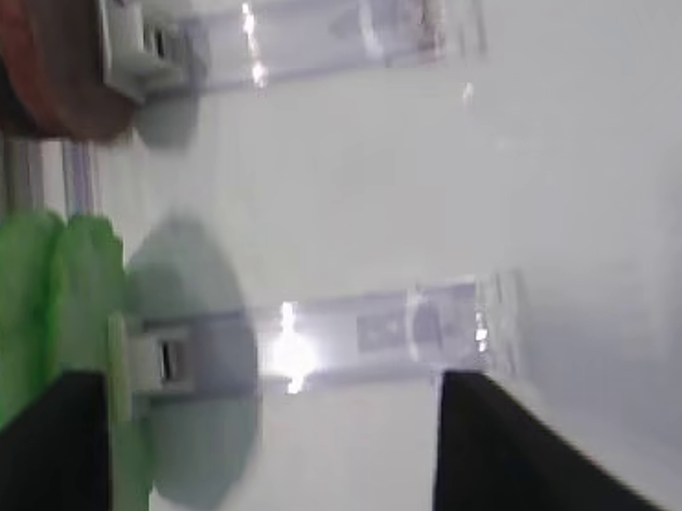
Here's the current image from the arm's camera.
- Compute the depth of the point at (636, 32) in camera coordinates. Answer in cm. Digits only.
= 33.7
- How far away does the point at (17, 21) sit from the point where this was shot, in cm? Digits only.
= 28.3
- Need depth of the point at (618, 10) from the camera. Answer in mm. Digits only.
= 339
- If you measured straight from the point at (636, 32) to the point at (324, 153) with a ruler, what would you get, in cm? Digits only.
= 12.2
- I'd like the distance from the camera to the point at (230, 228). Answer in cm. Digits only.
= 36.1
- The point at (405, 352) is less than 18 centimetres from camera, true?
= No.
